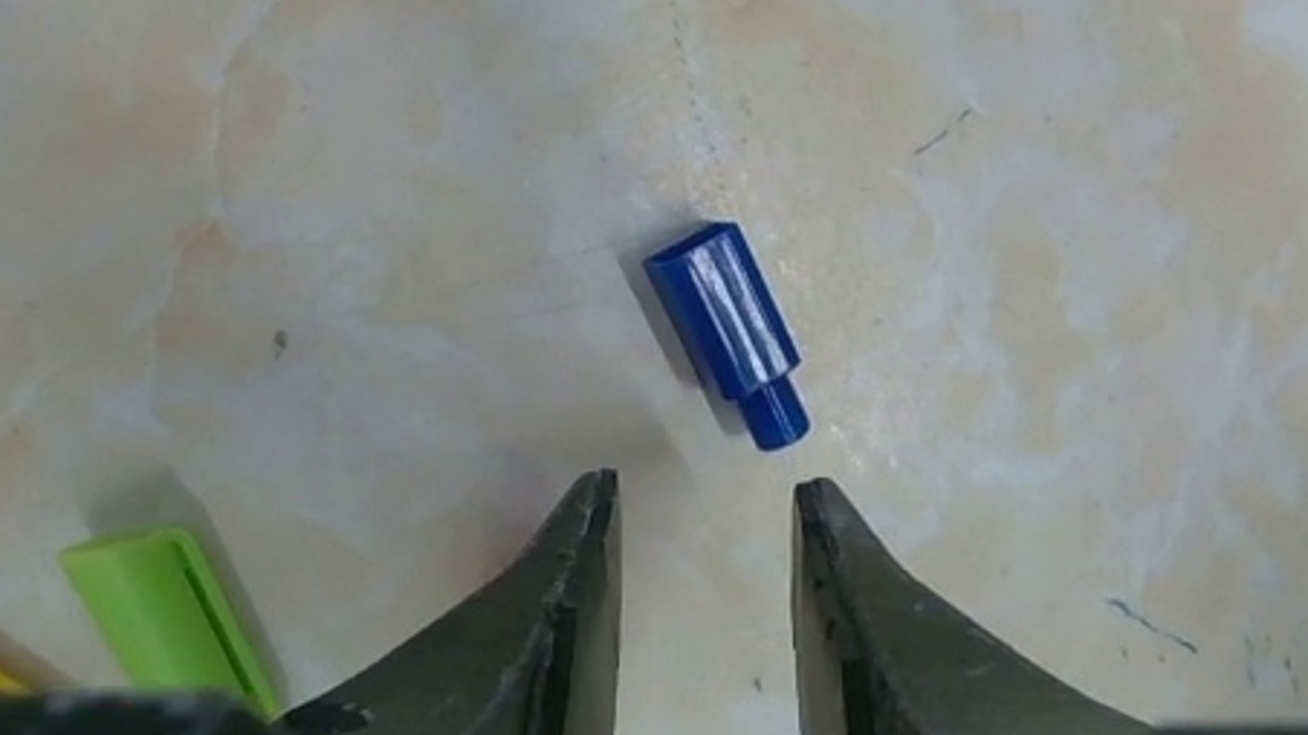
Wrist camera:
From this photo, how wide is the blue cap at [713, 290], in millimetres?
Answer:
About 13 mm, judging by the image.
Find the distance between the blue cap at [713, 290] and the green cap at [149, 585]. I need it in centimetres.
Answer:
~8.4 cm
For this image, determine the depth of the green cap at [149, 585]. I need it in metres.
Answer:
Estimated at 0.143 m.
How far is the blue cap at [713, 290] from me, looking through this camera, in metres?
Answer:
I'd estimate 0.161 m.
